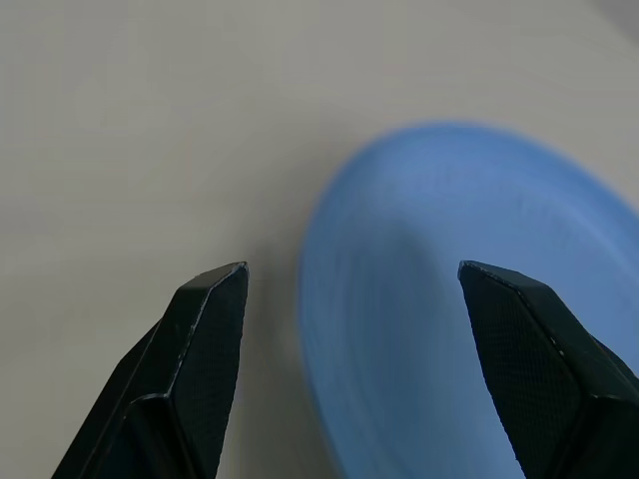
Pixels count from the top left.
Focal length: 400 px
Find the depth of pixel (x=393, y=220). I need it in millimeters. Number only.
164
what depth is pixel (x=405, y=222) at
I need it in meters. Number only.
0.167
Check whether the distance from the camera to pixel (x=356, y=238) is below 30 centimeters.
yes
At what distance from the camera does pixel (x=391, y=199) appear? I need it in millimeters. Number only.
168
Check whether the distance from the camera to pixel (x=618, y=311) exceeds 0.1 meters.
yes
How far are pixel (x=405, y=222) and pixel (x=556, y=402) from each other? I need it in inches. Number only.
4.3
